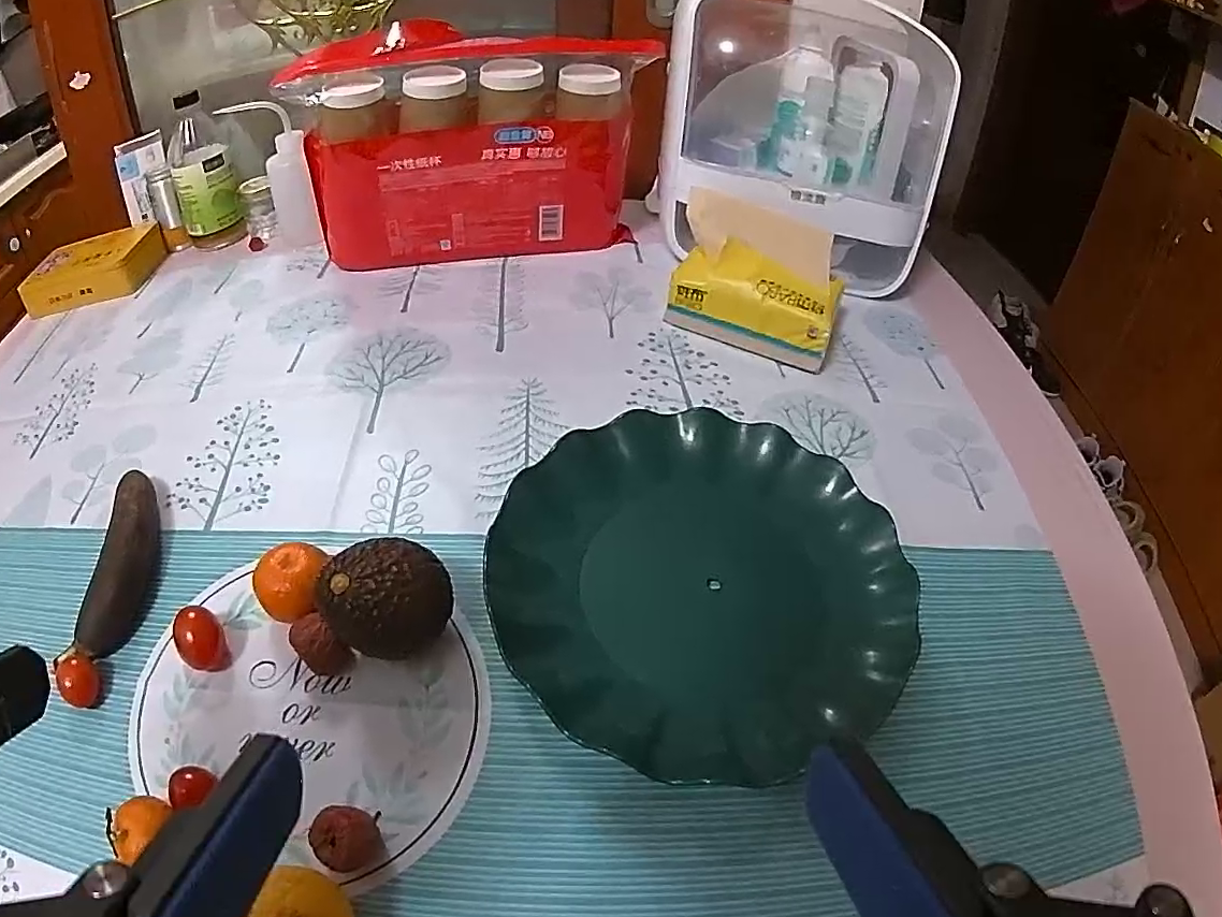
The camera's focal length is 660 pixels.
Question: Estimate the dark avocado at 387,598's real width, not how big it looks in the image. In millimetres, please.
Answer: About 61 mm across.

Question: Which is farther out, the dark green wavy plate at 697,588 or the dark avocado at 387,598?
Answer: The more distant is the dark green wavy plate.

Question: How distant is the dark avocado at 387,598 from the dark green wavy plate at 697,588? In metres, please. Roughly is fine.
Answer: My estimate is 0.16 m.

